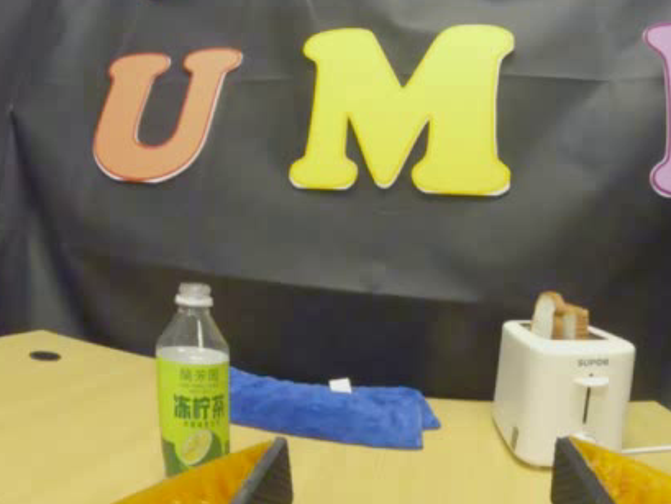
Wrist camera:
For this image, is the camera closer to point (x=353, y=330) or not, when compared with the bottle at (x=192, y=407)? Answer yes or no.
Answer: no
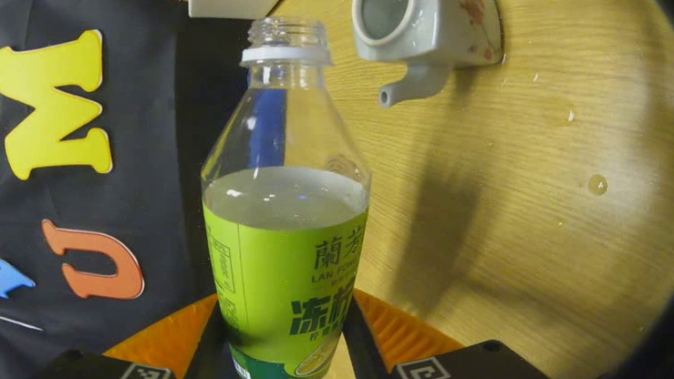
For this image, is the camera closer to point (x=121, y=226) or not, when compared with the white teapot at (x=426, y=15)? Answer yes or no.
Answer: no
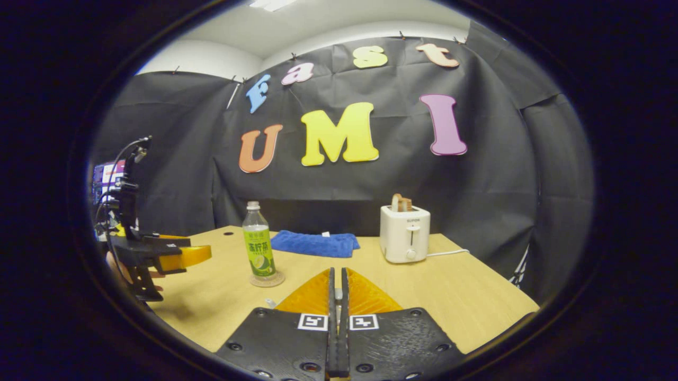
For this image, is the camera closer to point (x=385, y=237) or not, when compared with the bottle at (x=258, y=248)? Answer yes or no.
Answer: no
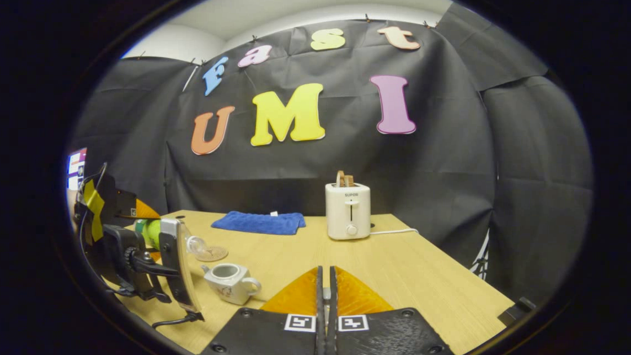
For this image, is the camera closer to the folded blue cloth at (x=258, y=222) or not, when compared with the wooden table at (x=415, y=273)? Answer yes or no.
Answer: no
